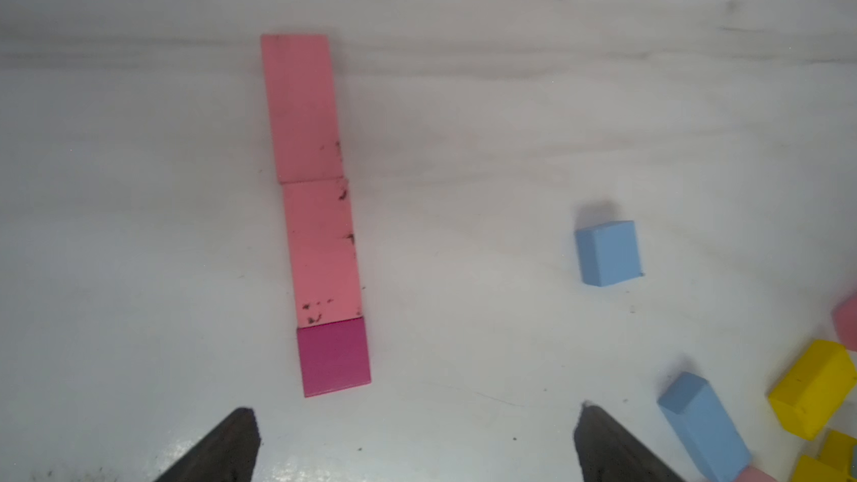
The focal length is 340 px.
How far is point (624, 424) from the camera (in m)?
0.208
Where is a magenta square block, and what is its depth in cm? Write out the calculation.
Position in the image: (334, 357)
Endpoints: (300, 363), (368, 351)
Apparent size = √((368 - 300)² + (363 - 351)²) = 69 px
True size ≈ 3.0 cm
Distance from the camera = focal length · true size / apparent size = 340 · 3.0 / 69 = 14.8 cm
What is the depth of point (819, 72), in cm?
24.5
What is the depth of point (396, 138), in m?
0.174
